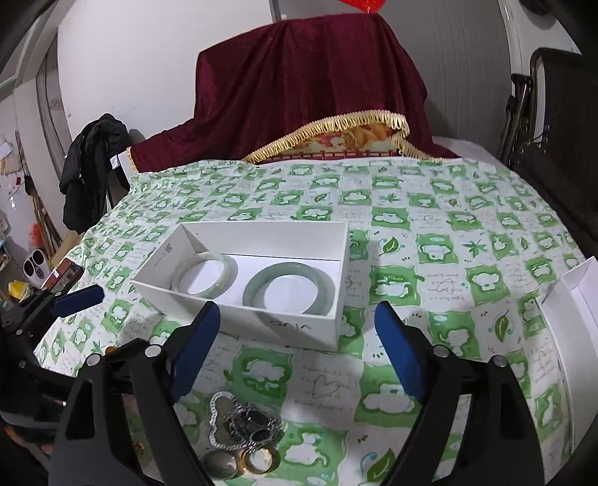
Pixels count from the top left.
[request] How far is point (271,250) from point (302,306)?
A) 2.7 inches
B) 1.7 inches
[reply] A)
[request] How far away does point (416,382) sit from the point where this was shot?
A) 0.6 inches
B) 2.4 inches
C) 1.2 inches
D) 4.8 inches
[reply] B)
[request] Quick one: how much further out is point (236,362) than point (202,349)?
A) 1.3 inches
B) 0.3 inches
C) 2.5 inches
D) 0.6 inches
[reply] C)
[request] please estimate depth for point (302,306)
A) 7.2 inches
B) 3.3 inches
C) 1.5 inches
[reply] A)
